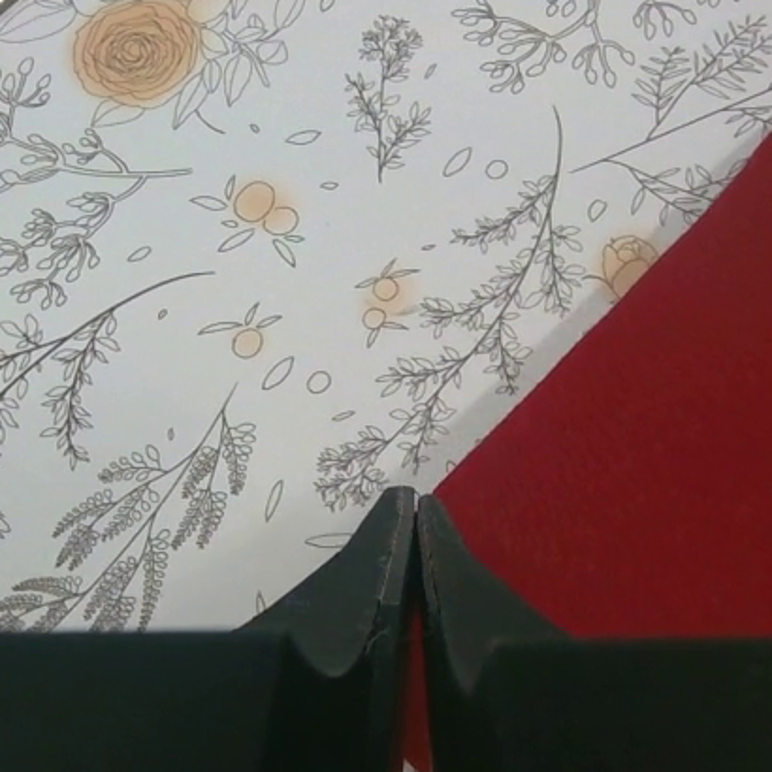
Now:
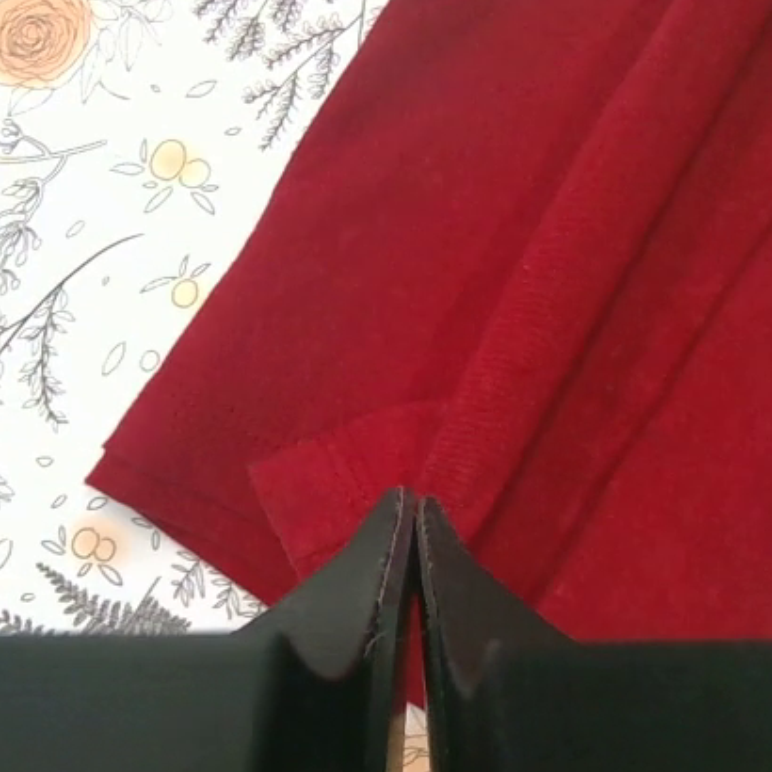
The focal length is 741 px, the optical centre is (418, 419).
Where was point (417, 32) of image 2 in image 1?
out of view
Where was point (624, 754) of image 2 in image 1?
on the gripper
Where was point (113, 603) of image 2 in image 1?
out of view
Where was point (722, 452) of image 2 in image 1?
out of view
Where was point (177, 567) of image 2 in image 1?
out of view
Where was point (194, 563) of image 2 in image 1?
out of view
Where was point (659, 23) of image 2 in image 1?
out of view
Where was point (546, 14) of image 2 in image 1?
out of view
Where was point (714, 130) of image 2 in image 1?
out of view
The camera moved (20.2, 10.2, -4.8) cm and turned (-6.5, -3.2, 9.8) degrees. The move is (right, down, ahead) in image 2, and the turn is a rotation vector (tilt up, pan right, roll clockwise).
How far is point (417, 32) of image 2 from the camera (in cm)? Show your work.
Match in image 1: out of view, so can't triangulate
Estimated depth ≈ 21.6 cm
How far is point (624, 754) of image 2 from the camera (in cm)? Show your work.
Match in image 1: it moves with the camera, so can't triangulate
Estimated depth ≈ 3.0 cm
